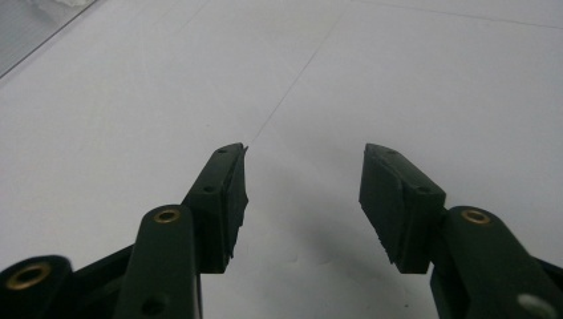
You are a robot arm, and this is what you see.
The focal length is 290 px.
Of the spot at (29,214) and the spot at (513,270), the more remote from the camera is the spot at (29,214).
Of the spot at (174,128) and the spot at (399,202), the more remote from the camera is the spot at (174,128).
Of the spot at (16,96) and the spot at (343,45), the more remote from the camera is the spot at (16,96).
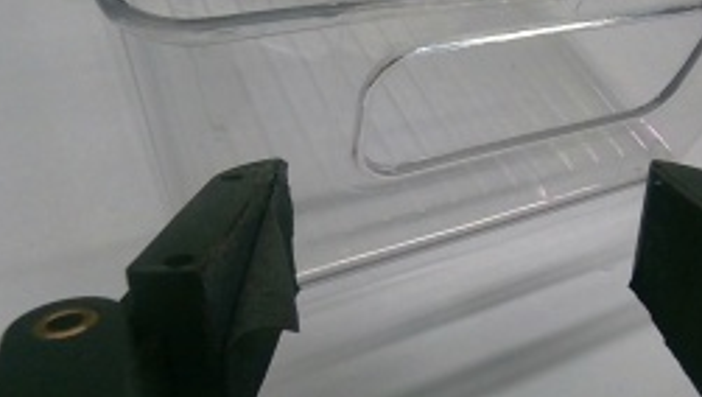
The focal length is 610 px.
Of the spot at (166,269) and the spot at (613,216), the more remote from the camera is the spot at (613,216).
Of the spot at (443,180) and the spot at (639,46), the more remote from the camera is the spot at (639,46).
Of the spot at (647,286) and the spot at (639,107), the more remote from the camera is the spot at (639,107).
